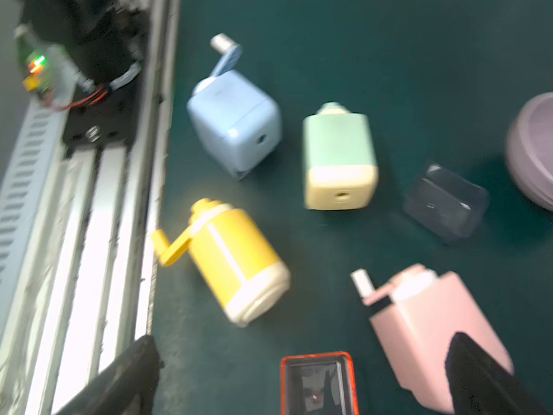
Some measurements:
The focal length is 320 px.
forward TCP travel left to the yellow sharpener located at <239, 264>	10.4 centimeters
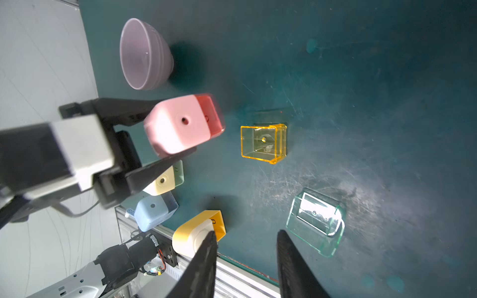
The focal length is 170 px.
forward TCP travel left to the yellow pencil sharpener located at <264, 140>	17.2 centimeters
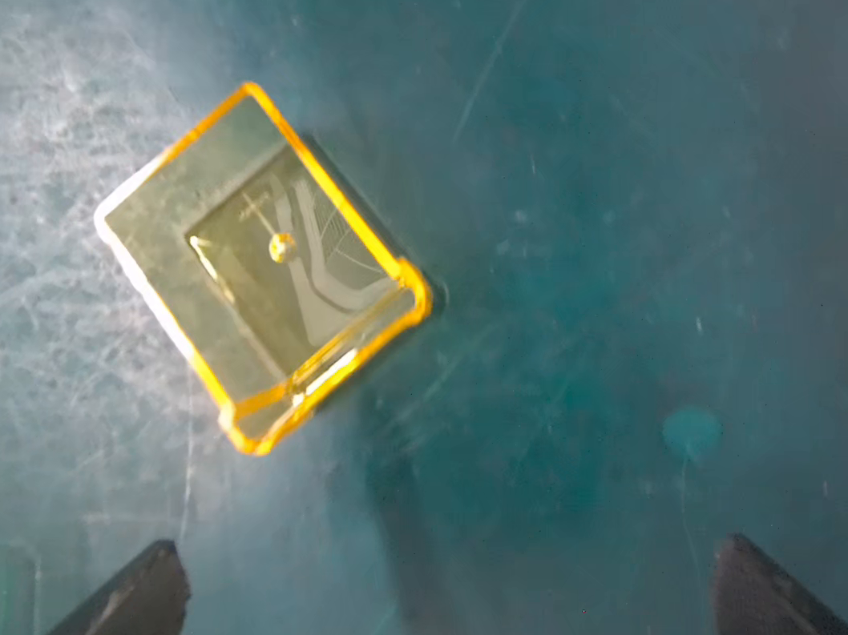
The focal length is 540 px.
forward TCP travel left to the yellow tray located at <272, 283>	6.4 centimeters
